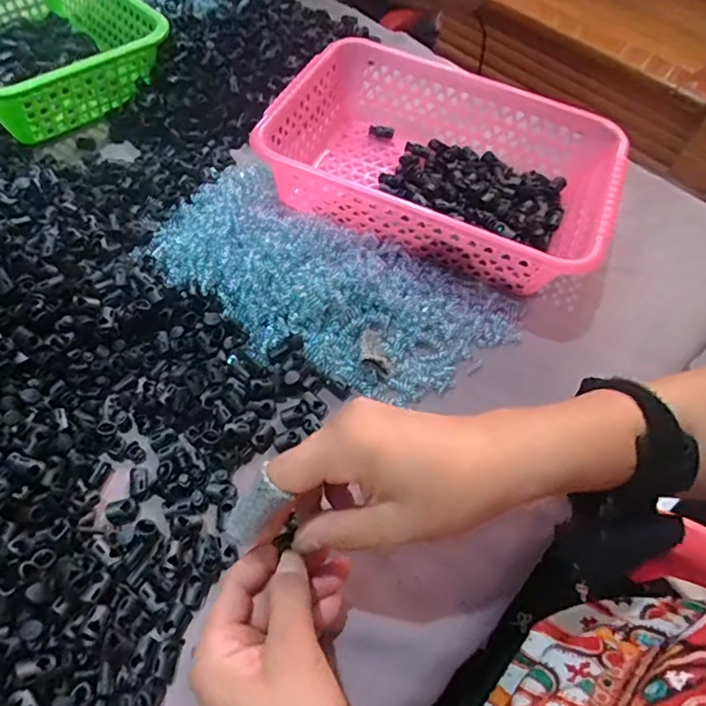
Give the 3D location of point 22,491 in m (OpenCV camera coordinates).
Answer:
(-0.216, 0.091, 0.331)

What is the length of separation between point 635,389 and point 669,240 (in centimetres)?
34.6

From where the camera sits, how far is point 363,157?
0.578m

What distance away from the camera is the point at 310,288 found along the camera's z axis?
43.3 centimetres

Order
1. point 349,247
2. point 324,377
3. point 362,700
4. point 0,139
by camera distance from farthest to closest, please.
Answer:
point 0,139 → point 349,247 → point 324,377 → point 362,700

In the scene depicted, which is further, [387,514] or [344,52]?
[344,52]

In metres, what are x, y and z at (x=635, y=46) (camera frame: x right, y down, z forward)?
(0.625, -0.685, 1.238)

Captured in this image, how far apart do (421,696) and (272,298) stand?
0.289 meters

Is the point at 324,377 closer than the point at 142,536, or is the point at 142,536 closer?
the point at 142,536

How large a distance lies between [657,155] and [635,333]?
1067 mm

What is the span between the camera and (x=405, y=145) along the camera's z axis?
1.940 feet

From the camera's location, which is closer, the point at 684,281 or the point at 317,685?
the point at 317,685

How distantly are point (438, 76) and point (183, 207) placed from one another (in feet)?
0.967

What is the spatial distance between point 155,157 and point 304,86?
0.553 feet

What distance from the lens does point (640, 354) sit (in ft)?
1.559

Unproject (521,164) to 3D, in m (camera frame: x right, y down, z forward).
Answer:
(0.178, -0.201, 0.584)

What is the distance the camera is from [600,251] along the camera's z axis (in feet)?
1.421

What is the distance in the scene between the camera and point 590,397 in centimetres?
31.2

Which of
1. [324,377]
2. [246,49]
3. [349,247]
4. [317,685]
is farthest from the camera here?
[246,49]

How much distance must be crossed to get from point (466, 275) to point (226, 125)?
311mm

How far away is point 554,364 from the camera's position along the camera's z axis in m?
0.460

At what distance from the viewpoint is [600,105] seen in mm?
1317

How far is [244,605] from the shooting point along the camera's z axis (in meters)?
0.279
